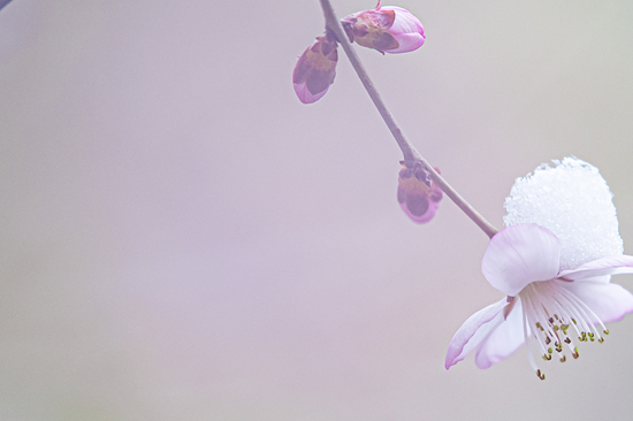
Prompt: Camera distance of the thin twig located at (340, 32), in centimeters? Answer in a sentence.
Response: The camera is separated from the thin twig located at (340, 32) by 14.4 centimeters.

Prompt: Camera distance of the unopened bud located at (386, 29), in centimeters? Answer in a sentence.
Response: The camera is separated from the unopened bud located at (386, 29) by 15.4 centimeters.

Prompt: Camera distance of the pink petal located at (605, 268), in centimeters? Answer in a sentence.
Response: The camera is separated from the pink petal located at (605, 268) by 13.6 centimeters.

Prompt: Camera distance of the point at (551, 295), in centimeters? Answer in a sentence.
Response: The camera is separated from the point at (551, 295) by 15.1 centimeters.

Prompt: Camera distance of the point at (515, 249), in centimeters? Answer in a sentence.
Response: The camera is separated from the point at (515, 249) by 13.1 centimeters.

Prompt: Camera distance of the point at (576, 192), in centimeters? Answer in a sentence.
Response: The camera is separated from the point at (576, 192) by 14.1 centimeters.

